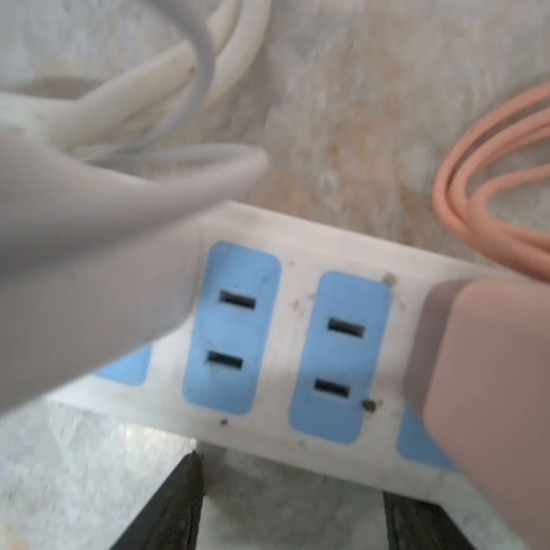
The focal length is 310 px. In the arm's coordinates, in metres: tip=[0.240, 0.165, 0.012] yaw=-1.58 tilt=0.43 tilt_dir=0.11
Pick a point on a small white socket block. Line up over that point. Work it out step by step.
Small white socket block: pixel (286, 343)
Spot straight below the gripper: (288, 465)
Error right in the image ≈ 0.002 m
Error up in the image ≈ 0.041 m
Image right, in the arm's axes = (cos(yaw), sin(yaw)) = (cos(-1.58), sin(-1.58)) = (-0.009, -1.000)
Image up, in the arm's axes = (-sin(yaw), cos(yaw)) = (1.000, -0.009)
Move = error right × image right + error up × image up = 0.002 × (-0.009, -1.000) + 0.041 × (1.000, -0.009) = (0.041, -0.002) m
New position = tip + move = (0.240, 0.165) + (0.041, -0.002) = (0.281, 0.163) m
Distance to move = √(0.041² + (-0.002)²) = 0.041 m
Lined up before moving (within 0.02 m)? 0.041 ≥ 0.02, so no
